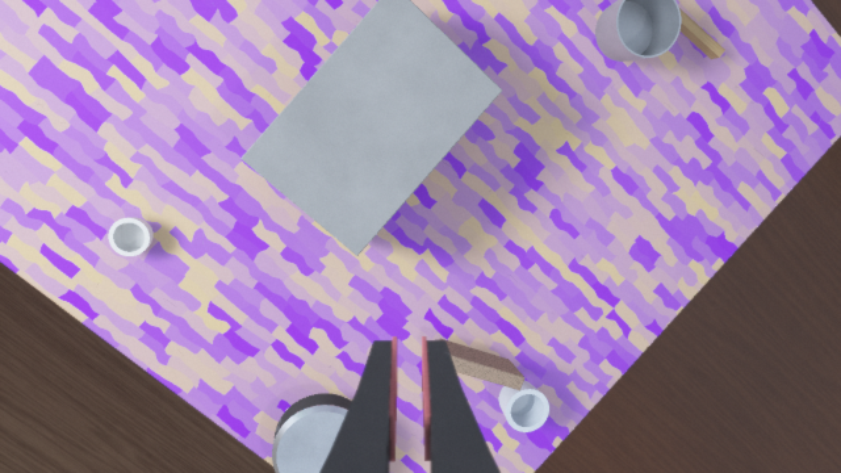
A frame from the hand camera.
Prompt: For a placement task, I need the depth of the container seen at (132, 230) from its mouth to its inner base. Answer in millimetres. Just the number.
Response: 15

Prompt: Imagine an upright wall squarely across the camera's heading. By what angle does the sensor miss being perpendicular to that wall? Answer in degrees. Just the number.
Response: 12

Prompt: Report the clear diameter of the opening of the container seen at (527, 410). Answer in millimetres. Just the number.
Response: 31

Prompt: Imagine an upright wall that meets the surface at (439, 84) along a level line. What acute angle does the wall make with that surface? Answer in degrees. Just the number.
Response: 90

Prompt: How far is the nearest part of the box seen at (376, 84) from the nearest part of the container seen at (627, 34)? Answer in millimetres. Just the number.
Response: 116

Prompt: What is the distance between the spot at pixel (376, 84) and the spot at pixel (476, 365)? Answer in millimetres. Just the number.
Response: 243

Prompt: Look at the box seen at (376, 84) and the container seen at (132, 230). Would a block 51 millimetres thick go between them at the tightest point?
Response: Yes.

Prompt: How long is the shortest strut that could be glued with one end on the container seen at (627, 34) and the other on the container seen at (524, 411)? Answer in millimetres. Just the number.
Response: 297

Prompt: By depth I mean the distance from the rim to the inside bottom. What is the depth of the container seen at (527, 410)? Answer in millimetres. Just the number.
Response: 22

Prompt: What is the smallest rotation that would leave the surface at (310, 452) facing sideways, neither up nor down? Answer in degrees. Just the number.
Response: 90

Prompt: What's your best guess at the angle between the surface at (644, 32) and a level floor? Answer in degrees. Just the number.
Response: 1

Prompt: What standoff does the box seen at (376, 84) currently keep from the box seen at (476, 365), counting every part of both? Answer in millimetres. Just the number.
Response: 120

